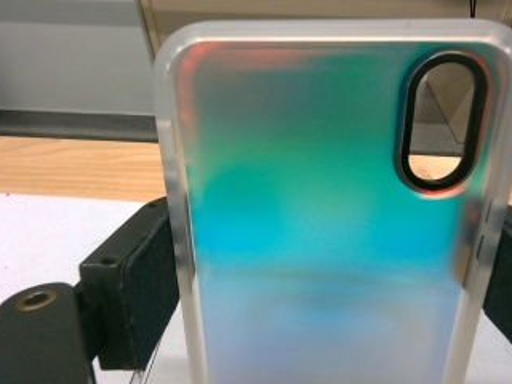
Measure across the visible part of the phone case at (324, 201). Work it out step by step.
Physical span ≈ 7.3 cm
Edges: (168, 201), (506, 201)
Apparent span = 506 - 168 = 338 px
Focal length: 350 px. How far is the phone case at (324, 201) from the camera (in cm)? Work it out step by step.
Depth = focal length × physical span / apparent span = 350 × 7.3 / 338 = 7.6 cm
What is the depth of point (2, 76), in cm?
130.7
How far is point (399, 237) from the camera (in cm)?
7.9
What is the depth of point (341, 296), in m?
0.086
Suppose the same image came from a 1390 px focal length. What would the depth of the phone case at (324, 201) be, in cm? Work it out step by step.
Depth = focal length × physical span / apparent span = 1390 × 7.3 / 338 = 30.0 cm
